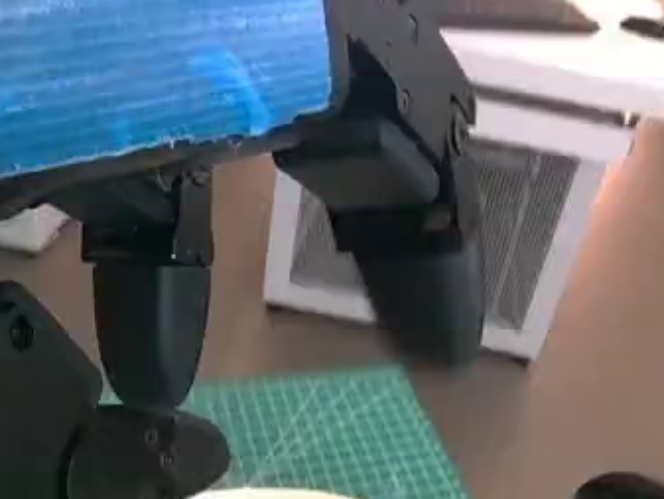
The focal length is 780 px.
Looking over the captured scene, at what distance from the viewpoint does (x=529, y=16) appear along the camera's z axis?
1.458 metres

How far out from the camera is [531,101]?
1.354 metres

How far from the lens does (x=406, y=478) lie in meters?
0.475

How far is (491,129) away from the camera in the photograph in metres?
1.381

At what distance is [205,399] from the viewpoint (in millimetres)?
515

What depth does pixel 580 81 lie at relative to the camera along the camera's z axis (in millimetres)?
1286
